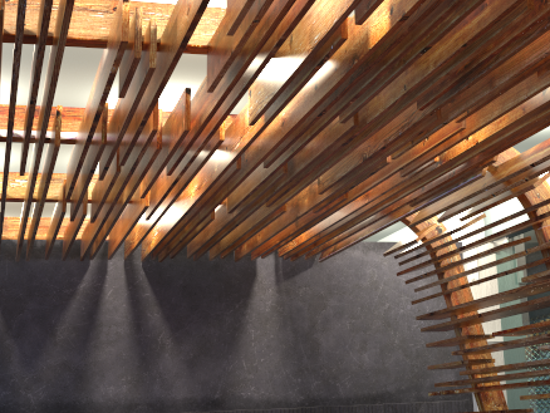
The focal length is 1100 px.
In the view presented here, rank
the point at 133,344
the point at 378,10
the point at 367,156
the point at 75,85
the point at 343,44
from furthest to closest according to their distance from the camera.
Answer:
the point at 133,344 > the point at 75,85 > the point at 367,156 > the point at 343,44 > the point at 378,10

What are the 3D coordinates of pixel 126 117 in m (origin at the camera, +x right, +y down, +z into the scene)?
(-0.66, -0.40, 5.02)

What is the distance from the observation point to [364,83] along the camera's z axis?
4.55 meters

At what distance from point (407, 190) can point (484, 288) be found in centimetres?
338

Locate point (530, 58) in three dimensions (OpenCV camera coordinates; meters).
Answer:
(1.01, -0.58, 4.26)

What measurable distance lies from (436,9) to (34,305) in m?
6.02

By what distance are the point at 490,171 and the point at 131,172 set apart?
2166 millimetres

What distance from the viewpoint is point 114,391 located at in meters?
9.12

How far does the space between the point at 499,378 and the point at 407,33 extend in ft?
12.7

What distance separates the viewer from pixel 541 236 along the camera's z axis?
6.62 metres

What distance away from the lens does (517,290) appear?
22.0 ft

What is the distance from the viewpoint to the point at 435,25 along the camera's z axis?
3.82 metres

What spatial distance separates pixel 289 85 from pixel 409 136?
98cm

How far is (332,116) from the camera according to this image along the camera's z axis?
5008mm

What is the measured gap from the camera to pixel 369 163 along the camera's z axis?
602cm

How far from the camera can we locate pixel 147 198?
6996 millimetres

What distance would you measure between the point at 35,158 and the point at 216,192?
1.31 meters

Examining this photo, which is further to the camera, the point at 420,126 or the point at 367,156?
the point at 367,156

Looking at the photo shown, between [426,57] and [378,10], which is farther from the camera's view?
[426,57]

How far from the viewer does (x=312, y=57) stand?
4.15m

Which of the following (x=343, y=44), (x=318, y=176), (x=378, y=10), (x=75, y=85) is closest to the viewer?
(x=378, y=10)

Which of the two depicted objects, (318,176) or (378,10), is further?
(318,176)

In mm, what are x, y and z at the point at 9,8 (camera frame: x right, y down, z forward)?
(-1046, -783, 4396)
